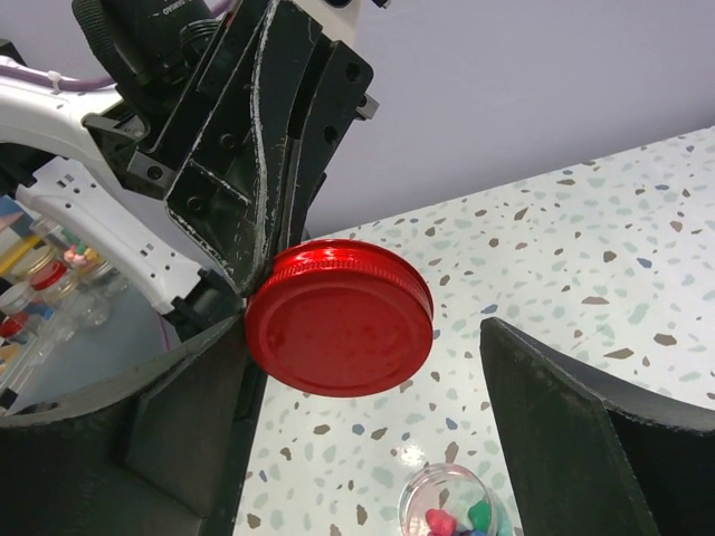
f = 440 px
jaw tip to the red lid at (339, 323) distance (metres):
0.012
